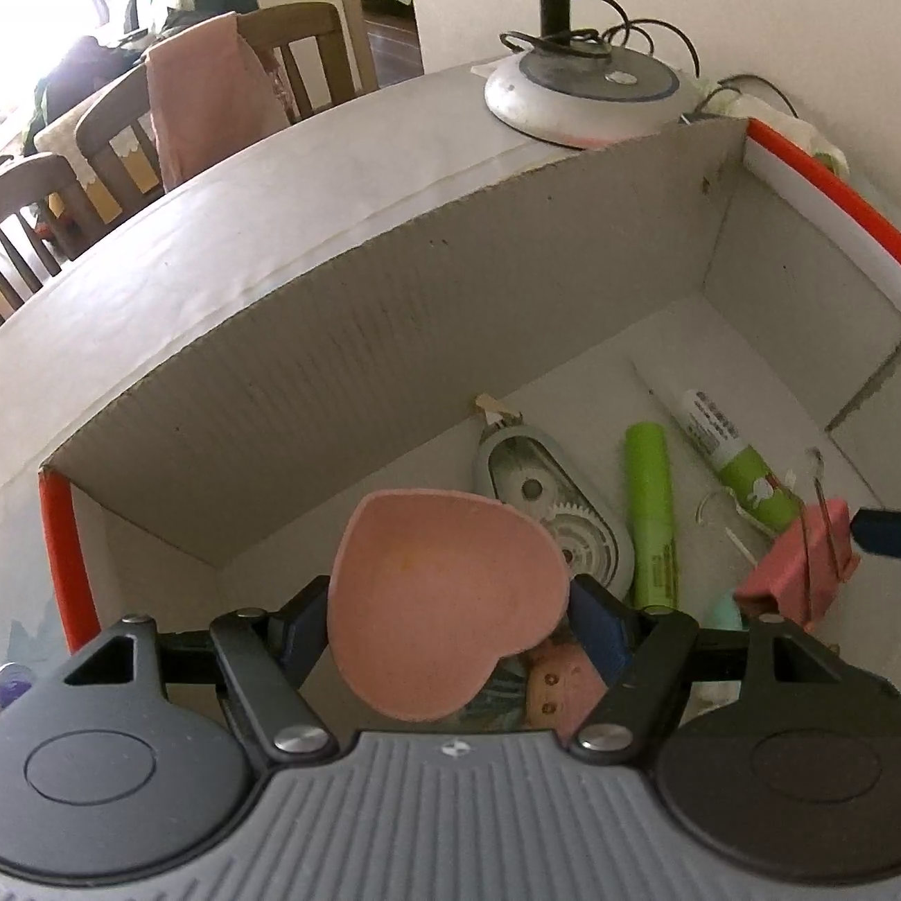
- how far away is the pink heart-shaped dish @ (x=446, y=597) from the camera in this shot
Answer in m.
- 0.140 m
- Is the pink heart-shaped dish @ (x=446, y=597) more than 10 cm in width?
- no
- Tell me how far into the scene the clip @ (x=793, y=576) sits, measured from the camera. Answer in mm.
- 137 mm
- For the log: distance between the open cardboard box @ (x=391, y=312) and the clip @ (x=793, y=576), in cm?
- 15.1 cm
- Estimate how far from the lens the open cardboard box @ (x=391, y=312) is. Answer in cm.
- 14.8 cm
